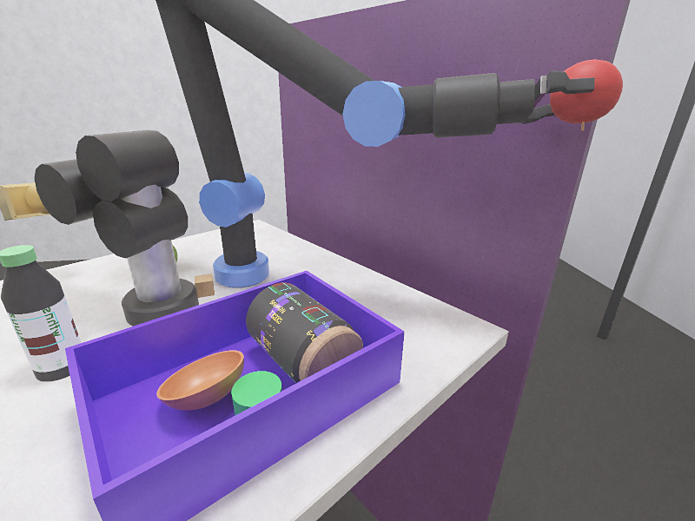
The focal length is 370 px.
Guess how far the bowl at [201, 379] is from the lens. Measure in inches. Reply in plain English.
About 17.1 inches from the camera.
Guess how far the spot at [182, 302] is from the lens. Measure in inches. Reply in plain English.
About 21.6 inches from the camera.
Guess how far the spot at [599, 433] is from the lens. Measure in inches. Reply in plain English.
About 59.5 inches from the camera.
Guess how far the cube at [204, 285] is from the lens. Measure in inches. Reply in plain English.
About 24.4 inches from the camera.
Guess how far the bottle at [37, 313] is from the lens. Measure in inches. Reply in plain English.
About 16.0 inches from the camera.
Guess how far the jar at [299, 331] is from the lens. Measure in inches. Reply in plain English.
About 15.7 inches from the camera.
